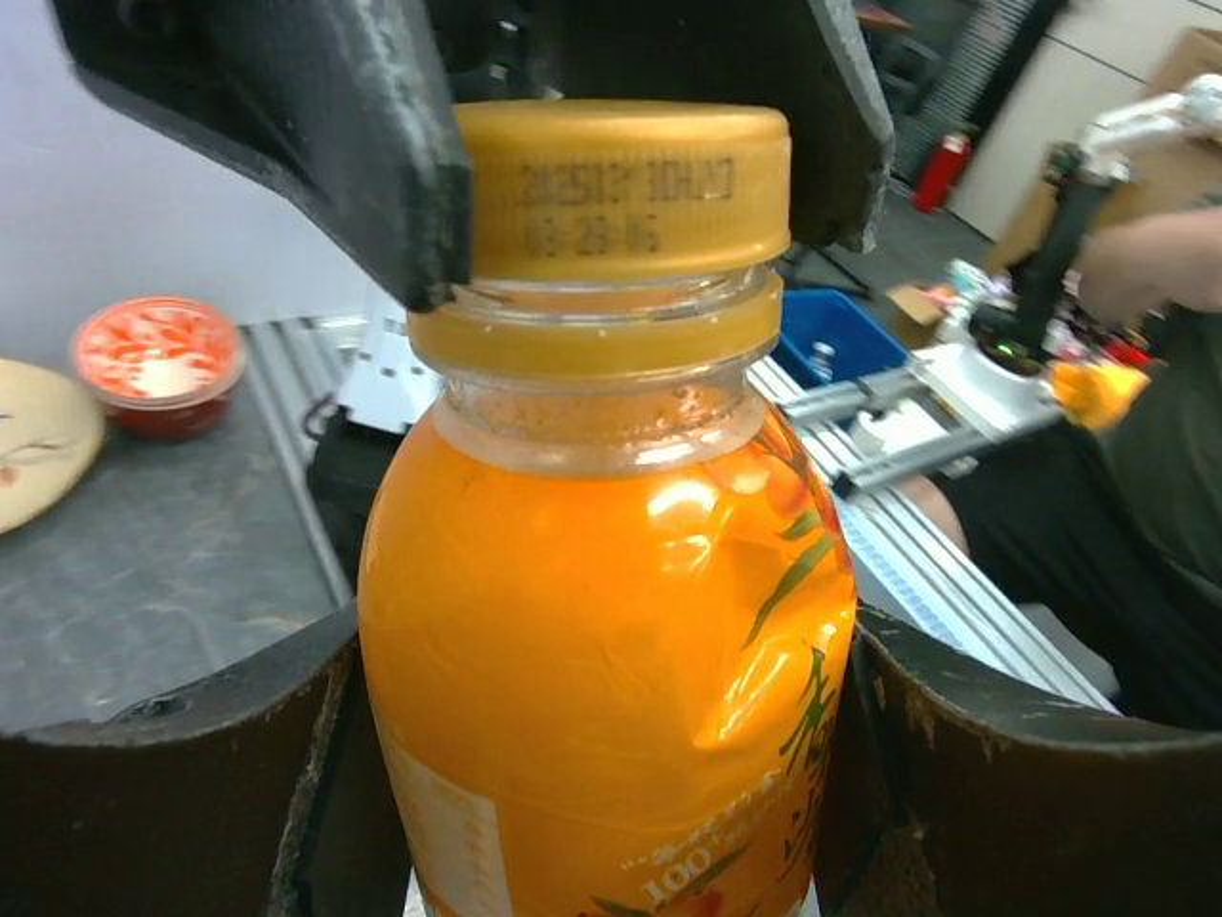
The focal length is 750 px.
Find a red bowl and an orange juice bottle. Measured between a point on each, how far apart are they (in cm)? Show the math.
Red bowl: pixel (159, 358), depth ≈ 62.9 cm
Orange juice bottle: pixel (608, 593), depth ≈ 7.1 cm
Difference in the image plane ≈ 40.4 cm
Depth difference = 62.9 − 7.1 = 55.8 cm
Total distance = √(difference in the image plane² + depth difference²) = √(40.4² + 55.8²) = 68.9 cm
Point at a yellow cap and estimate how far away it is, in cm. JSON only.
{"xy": [596, 191], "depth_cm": 6.1}
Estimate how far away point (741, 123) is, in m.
0.067
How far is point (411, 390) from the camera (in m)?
0.482
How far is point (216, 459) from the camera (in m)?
0.624
